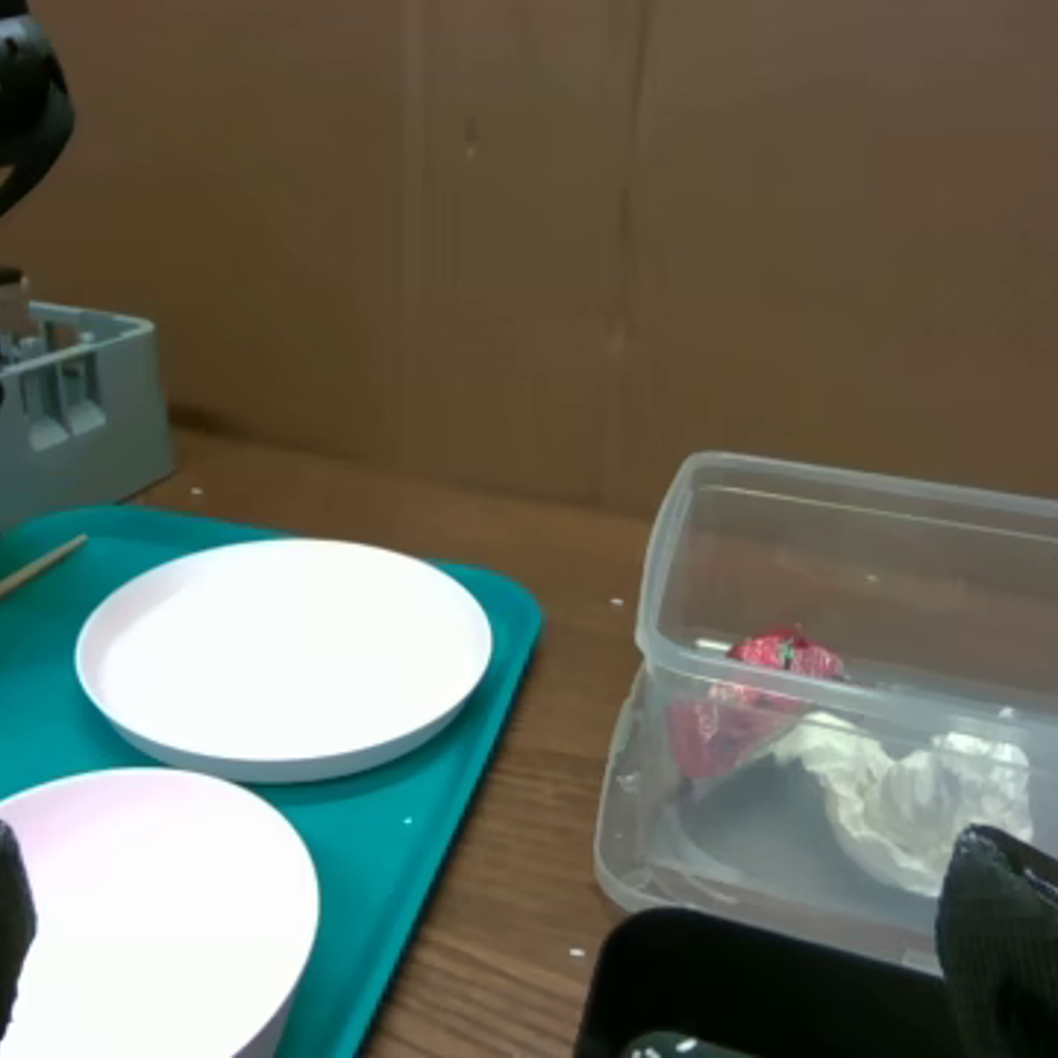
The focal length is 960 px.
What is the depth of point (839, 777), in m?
0.30
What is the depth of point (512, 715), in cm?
43.2
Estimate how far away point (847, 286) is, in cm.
54.0
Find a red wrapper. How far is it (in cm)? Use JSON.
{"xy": [727, 721], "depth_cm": 30.3}
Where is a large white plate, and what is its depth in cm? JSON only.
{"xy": [283, 659], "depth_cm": 44.5}
